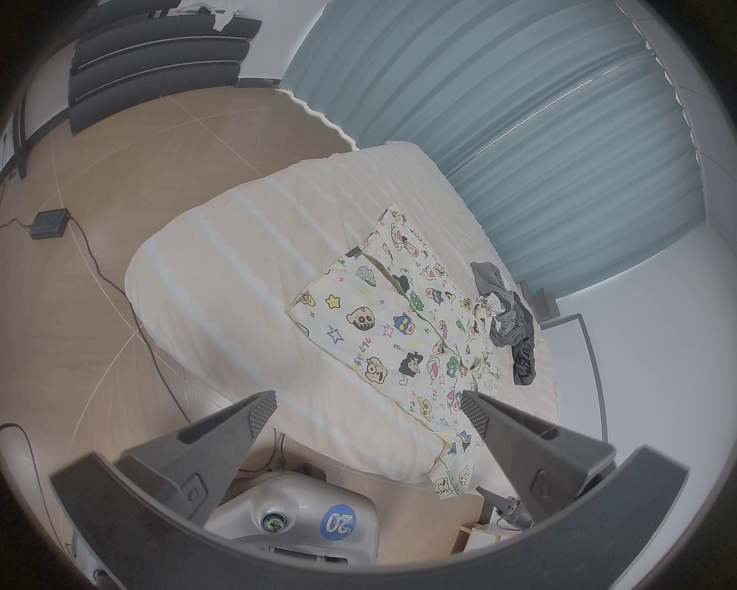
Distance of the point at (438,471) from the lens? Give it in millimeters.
291 mm
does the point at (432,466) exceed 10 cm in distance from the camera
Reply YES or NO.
YES
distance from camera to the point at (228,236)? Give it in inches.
8.9 in
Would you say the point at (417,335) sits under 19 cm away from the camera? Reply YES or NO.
NO
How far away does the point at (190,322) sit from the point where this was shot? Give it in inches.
6.9 in
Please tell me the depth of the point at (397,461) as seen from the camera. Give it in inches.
10.9 in
